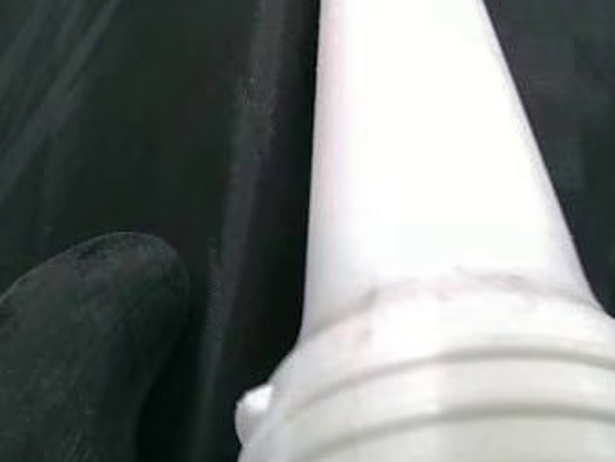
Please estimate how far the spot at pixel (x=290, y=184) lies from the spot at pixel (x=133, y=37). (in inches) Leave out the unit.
2.9
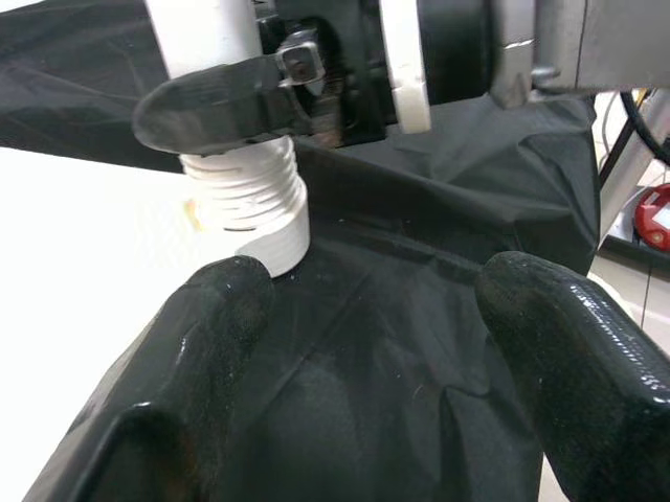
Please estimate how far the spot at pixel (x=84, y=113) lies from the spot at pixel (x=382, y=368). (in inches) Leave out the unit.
9.7
